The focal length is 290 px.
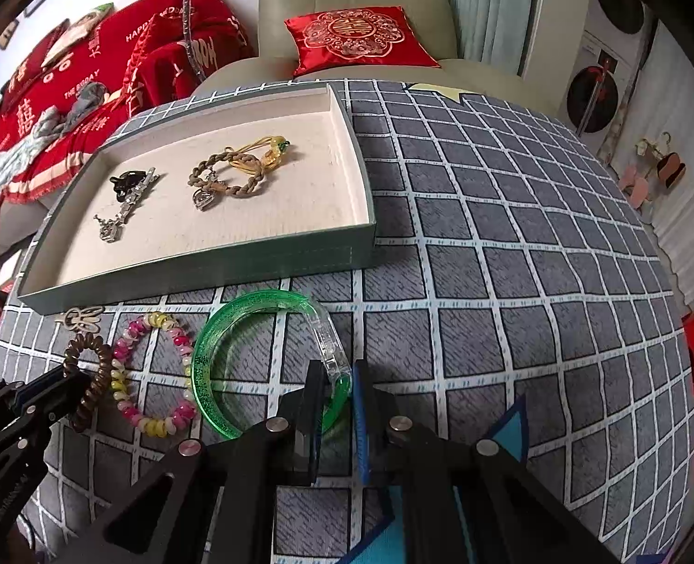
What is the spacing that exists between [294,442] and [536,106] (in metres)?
0.841

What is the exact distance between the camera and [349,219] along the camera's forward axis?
6.94 inches

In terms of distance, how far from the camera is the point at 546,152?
248 millimetres

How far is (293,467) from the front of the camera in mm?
59

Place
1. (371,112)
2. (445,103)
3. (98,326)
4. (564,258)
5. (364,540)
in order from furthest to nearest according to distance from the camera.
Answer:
(445,103)
(371,112)
(564,258)
(98,326)
(364,540)

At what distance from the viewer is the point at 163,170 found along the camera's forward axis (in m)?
0.216

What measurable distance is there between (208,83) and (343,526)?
2.703 feet

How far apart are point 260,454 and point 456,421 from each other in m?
0.094

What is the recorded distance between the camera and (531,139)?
0.859ft

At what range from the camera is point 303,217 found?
0.581ft

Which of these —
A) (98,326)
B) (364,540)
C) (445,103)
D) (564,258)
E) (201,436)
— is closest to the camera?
(364,540)

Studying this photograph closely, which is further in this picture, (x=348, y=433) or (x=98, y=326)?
(x=98, y=326)

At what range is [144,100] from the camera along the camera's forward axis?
1.855 ft

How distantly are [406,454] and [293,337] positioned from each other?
0.087 m

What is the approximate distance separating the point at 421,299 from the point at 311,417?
0.093 meters

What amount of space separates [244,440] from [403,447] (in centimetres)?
4.3

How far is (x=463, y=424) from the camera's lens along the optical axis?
114 millimetres

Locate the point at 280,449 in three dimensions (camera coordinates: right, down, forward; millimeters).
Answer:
(-18, 45, 66)

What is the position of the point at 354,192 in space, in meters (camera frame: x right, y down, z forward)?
(0.005, -0.057, 0.173)

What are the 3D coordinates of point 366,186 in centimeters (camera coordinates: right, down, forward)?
(1.1, -5.0, 14.3)

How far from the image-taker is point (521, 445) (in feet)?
0.345

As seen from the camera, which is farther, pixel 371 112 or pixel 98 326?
pixel 371 112

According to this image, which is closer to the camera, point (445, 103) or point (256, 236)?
point (256, 236)
